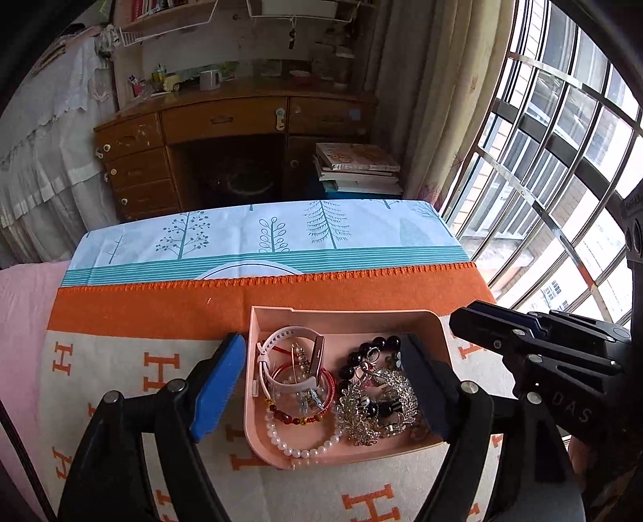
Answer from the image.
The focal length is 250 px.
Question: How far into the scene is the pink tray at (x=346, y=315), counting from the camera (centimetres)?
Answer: 21.6 centimetres

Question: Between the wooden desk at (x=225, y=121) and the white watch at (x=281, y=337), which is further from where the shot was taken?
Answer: the wooden desk

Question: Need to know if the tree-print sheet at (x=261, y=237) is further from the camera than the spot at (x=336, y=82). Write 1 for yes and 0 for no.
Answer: 0

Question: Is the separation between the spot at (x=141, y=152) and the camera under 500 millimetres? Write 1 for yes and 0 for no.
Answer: 0

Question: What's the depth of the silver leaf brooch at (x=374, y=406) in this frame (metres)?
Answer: 0.192 metres

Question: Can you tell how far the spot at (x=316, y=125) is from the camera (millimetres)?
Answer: 822 millimetres

